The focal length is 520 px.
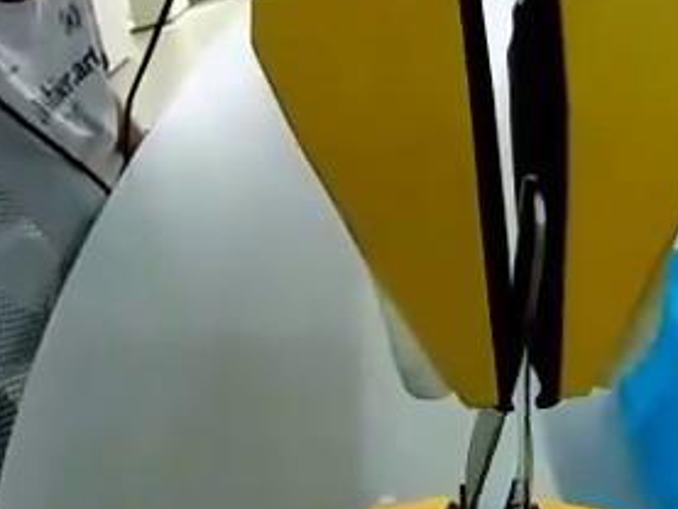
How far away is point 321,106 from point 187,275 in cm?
20.6

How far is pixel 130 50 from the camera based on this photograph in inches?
132.62

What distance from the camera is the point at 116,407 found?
0.189 meters

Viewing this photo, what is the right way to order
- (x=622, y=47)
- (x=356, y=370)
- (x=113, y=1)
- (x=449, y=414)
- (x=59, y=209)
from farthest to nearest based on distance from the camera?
(x=113, y=1) → (x=59, y=209) → (x=356, y=370) → (x=449, y=414) → (x=622, y=47)

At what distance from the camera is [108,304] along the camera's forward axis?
0.772 ft

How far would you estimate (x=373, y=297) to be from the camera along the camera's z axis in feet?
0.682

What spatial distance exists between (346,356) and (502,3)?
1.541 ft

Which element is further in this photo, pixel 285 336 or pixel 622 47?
pixel 285 336

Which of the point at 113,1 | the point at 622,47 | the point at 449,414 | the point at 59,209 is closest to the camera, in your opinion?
the point at 622,47

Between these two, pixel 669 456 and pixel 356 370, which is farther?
pixel 356 370

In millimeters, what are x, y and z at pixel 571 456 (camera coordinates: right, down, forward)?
(69, 64, 140)

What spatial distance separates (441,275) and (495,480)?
0.118m

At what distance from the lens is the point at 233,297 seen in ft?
0.731

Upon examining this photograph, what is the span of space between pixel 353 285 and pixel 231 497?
10.0 cm

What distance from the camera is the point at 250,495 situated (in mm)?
153

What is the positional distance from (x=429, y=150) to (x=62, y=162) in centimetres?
31.2

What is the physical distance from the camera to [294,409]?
17.5cm

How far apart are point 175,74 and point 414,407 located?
9.844 ft

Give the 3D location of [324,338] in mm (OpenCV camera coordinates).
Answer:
(-6, 32, 196)

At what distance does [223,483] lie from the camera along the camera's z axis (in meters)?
0.158

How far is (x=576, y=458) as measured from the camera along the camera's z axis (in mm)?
139

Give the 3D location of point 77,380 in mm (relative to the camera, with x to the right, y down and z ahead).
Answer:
(-119, 51, 203)

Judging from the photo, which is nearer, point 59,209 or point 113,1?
point 59,209
